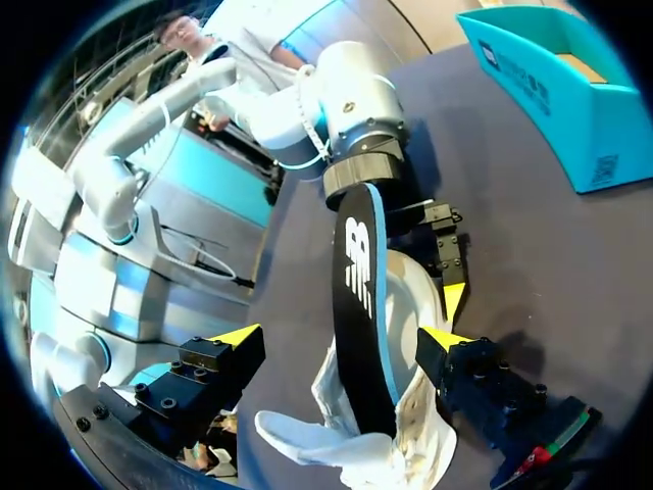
Find the depth of the spot at (359, 300). Report lengths in inches. 4.9 inches
Which one is deeper in the image, the insole at (359, 305) or the spot at (269, 181)? the spot at (269, 181)
which of the spot at (441, 209) and the spot at (318, 334) does the camera see from farther away the spot at (318, 334)
Say which is nearer to the lens: the spot at (263, 263) or the spot at (162, 208). the spot at (263, 263)
How distant is the spot at (263, 263) from the insole at (359, 305), in inches? 17.4 inches
